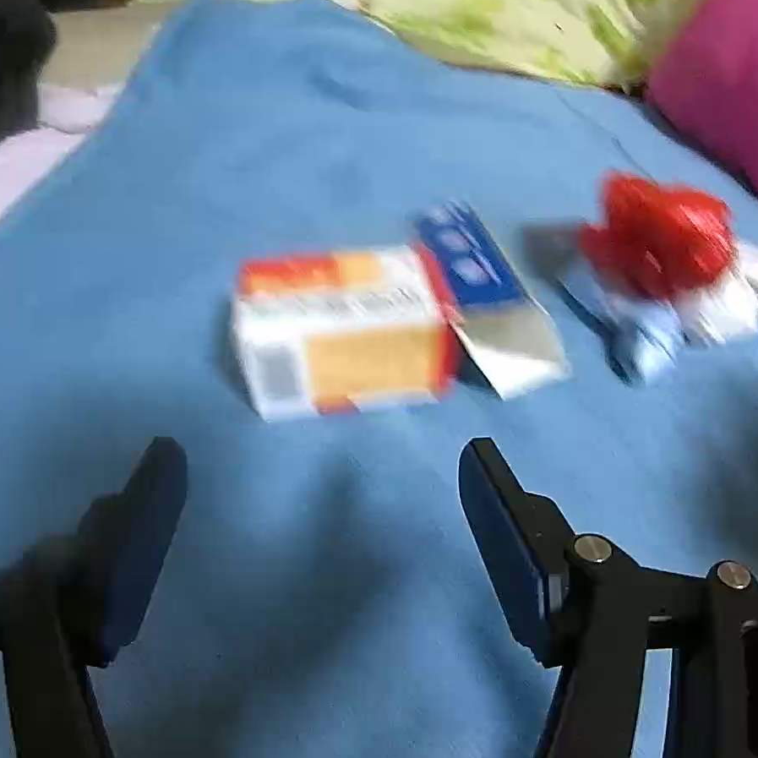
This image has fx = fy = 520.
Give the depth of the blue cloth seen at (327,666) relative to the camera. Answer in millimeters.
140

Distance, the orange-and-white box seen at (331,330) to the red plastic bag seen at (665,239), in millimeters?
159

The orange-and-white box — how wide is it in reality, in millimeters?
80

